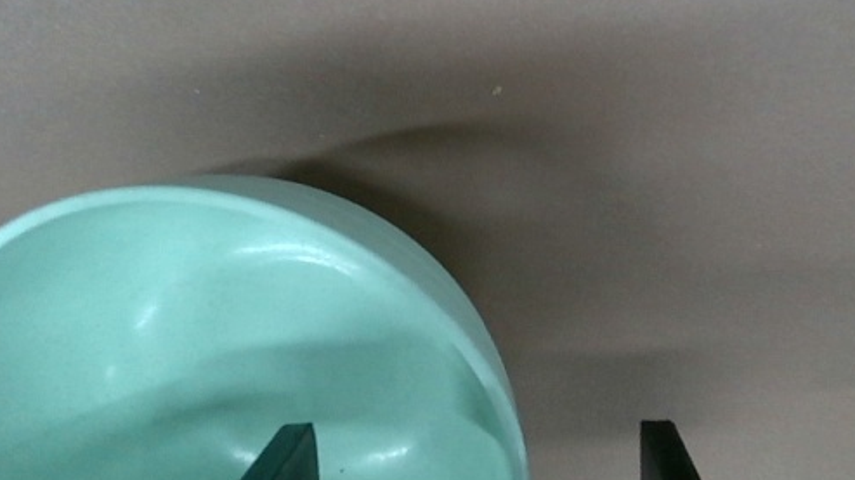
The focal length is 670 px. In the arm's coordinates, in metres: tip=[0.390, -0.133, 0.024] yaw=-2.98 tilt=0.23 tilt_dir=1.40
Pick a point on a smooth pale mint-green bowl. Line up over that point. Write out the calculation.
Smooth pale mint-green bowl: pixel (150, 326)
Spot straight below the gripper: (485, 406)
Offset right in the picture ≈ -0.094 m
Offset up in the picture ≈ 0.017 m
Picture right, in the arm's axes = (cos(yaw), sin(yaw)) = (cos(-2.98), sin(-2.98)) = (-0.987, -0.161)
Picture up, in the arm's axes = (-sin(yaw), cos(yaw)) = (0.161, -0.987)
Move = offset right × picture right + offset up × picture up = -0.094 × (-0.987, -0.161) + 0.017 × (0.161, -0.987) = (0.096, -0.002) m
Target = tip + move = (0.390, -0.133) + (0.096, -0.002) = (0.486, -0.135) m
Length of the move = √(0.096² + (-0.002)²) = 0.096 m
Lined up already (within 0.02 m)? 0.096 ≥ 0.02, so no
